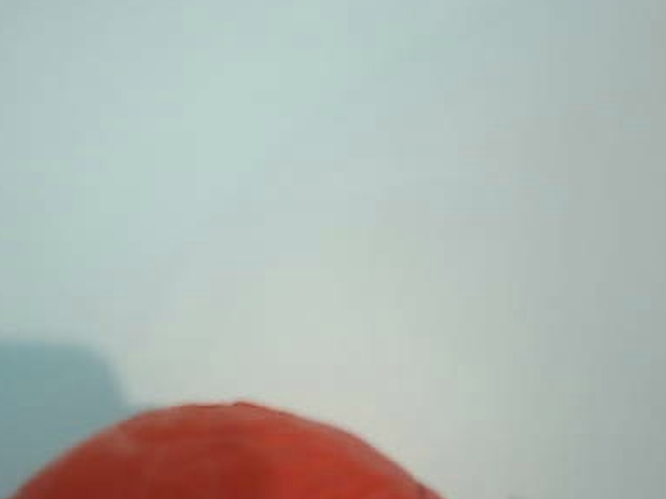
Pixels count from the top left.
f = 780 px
Guess how far point (336, 49) is from the lens.
[a] 257 millimetres
[b] 176 millimetres
[b] 176 millimetres

Depth estimate for point (95, 172), please.
[a] 298 millimetres
[b] 161 millimetres
[c] 553 millimetres
[d] 87 millimetres
[b] 161 millimetres

Tell me how far into the scene point (286, 140) sits, measured from the camera.
[a] 272 millimetres
[b] 434 millimetres
[c] 170 millimetres
[c] 170 millimetres

How far does point (286, 393) lie from the point of view of this shot?
[a] 55 millimetres
[b] 112 millimetres
[c] 78 millimetres
[d] 160 millimetres
[d] 160 millimetres

distance from point (336, 49) to point (594, 462)?
[a] 106 millimetres
[b] 49 millimetres
[a] 106 millimetres

Could you check which is nearer to the camera, point (226, 491) or point (594, 462)?
[a] point (594, 462)
[b] point (226, 491)
[b] point (226, 491)

